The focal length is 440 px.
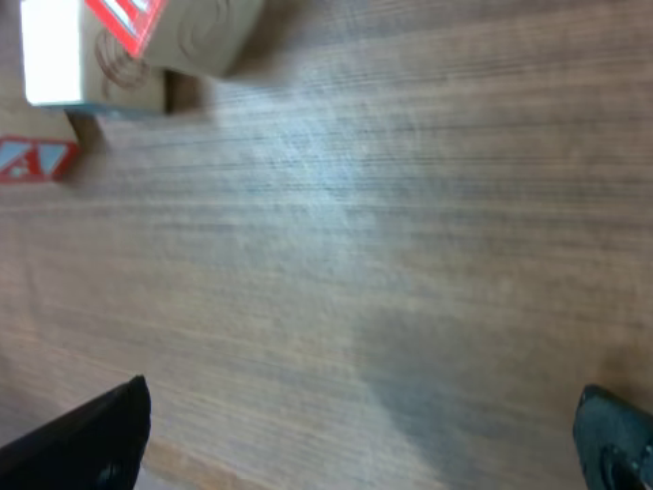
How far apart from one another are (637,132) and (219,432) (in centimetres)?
16.0

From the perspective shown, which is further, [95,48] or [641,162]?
[95,48]

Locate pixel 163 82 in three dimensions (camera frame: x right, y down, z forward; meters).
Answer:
(-0.055, -0.056, 0.155)

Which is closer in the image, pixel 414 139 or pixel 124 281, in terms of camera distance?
pixel 414 139

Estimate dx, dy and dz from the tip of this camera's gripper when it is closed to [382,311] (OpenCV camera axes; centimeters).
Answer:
(0.8, -1.6, 2.9)

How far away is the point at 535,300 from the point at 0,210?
0.249 metres

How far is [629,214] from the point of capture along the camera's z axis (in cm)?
8.9

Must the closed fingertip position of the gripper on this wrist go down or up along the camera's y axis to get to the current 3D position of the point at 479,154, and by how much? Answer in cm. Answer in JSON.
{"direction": "up", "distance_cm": 5.6}

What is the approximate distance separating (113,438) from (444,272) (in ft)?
0.264

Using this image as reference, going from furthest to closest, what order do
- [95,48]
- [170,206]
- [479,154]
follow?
[170,206] → [95,48] → [479,154]

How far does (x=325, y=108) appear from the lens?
0.125 metres

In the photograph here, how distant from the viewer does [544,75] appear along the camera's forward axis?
9.4 centimetres

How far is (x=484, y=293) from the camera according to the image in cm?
10.7

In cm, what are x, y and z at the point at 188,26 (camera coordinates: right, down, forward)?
(-3.7, -5.8, 12.0)

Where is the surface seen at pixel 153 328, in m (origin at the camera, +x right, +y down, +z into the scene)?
(-0.068, 0.033, 0.179)

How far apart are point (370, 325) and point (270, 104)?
0.073 metres

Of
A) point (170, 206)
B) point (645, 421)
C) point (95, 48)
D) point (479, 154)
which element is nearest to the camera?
point (645, 421)

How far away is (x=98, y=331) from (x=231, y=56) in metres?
0.133

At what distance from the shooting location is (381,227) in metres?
0.121

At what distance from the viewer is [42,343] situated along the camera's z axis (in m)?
0.226

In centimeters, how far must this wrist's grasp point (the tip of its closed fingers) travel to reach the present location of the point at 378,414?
3.8

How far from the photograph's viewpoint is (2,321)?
246 millimetres

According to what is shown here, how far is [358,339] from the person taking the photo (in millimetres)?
129

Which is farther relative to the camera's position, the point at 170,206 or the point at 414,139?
the point at 170,206

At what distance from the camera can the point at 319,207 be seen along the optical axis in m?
0.131

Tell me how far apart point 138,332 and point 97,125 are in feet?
0.276

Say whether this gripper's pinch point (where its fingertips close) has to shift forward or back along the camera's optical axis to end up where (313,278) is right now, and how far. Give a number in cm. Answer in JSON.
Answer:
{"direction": "forward", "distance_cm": 4.0}
